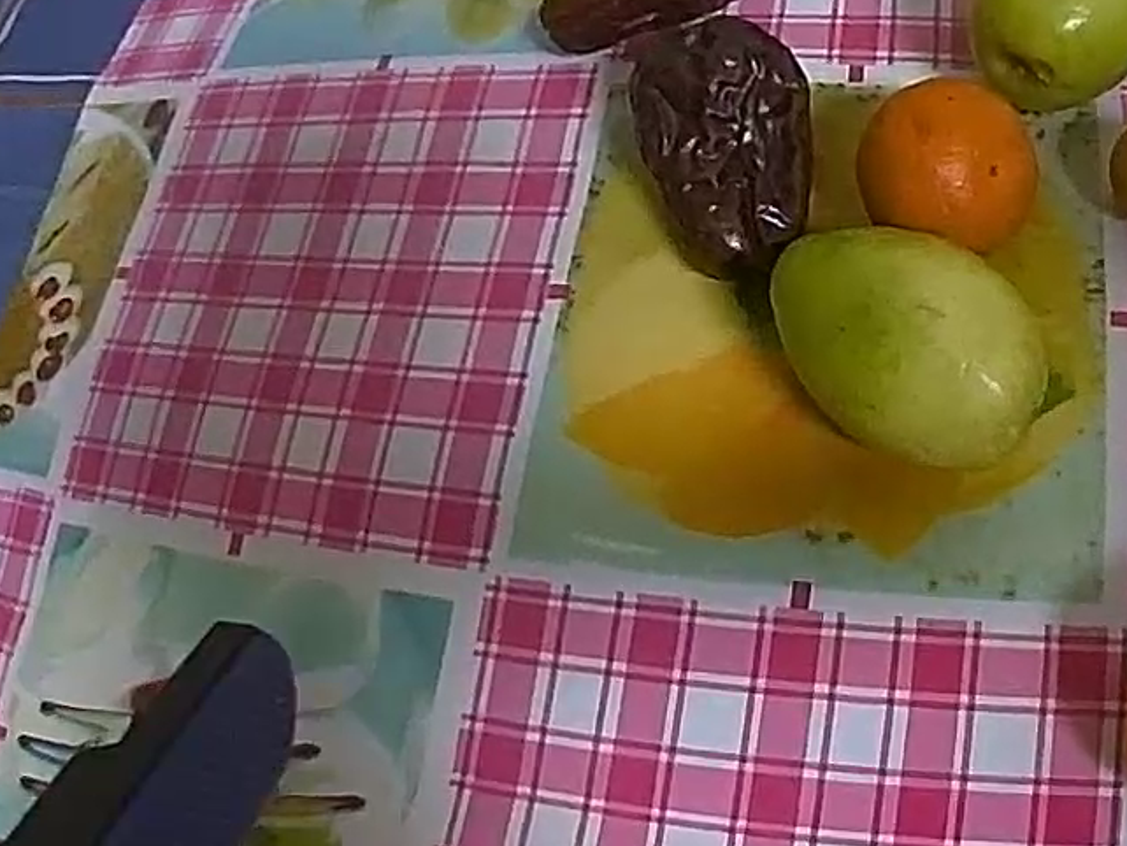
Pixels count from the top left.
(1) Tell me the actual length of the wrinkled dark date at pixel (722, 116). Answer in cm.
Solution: 5.4 cm, roughly.
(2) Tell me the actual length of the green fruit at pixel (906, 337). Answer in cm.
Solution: 5.1 cm, roughly.
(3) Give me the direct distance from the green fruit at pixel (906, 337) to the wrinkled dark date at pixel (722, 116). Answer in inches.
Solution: About 2.5 in.
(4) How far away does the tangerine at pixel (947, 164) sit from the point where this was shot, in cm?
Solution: Approximately 19.5 cm.
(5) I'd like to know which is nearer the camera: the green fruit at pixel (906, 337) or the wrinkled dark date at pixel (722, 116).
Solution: The green fruit, it seems.
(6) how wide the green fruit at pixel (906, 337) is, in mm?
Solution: I'd put it at 36 mm.
